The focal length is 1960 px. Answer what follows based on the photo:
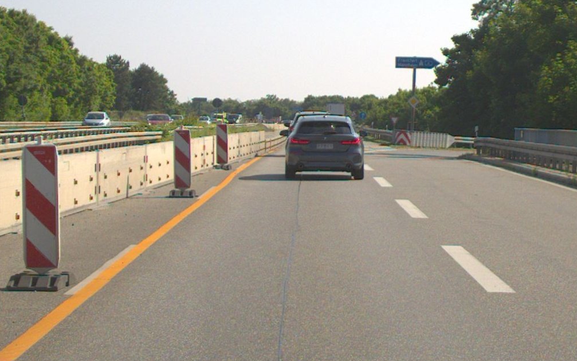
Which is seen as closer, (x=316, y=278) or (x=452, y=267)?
(x=316, y=278)

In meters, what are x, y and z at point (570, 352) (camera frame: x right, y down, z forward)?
(1.82, 1.09, 12.63)

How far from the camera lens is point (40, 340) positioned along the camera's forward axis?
1279 cm

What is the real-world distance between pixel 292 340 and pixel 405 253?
334 inches

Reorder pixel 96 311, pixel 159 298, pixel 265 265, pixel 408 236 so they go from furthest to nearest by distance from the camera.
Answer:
1. pixel 408 236
2. pixel 265 265
3. pixel 159 298
4. pixel 96 311

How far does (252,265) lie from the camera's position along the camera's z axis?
19.2 m

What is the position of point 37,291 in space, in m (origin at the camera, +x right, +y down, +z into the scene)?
(-2.05, 0.90, 16.16)

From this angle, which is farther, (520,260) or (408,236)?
(408,236)

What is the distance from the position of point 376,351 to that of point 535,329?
210 centimetres

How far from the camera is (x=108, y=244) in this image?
2193 cm

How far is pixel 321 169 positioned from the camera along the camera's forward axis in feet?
143

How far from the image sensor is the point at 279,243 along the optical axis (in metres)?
22.4

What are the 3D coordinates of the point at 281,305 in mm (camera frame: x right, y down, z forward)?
(-59, 962, 15292)

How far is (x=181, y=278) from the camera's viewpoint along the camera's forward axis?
1765 centimetres

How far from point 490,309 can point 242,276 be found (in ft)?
10.9

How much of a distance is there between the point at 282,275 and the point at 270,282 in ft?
2.43

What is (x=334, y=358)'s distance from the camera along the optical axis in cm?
1204

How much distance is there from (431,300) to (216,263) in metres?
3.91

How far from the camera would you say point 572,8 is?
7831 cm

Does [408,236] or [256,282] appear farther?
[408,236]

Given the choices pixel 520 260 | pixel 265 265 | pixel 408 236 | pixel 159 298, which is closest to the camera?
pixel 159 298

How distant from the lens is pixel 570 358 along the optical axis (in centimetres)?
1228

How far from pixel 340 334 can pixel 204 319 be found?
1218 millimetres
